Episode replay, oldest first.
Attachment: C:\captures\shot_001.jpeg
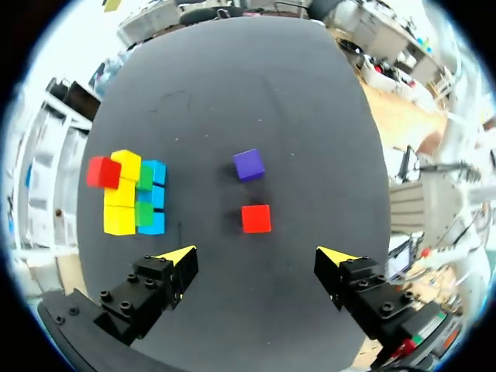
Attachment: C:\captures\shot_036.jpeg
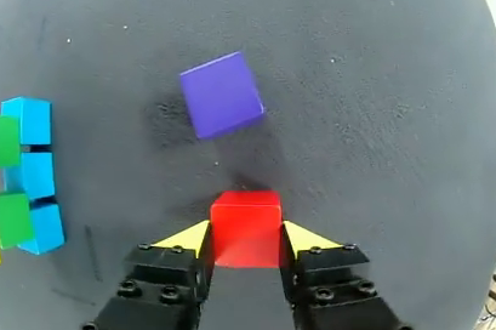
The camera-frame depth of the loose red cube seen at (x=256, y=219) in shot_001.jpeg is 17.6 centimeters.
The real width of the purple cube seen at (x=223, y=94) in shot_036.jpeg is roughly 3.0 centimeters.
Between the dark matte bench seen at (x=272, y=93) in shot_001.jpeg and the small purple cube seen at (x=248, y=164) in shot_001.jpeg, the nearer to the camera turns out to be the small purple cube.
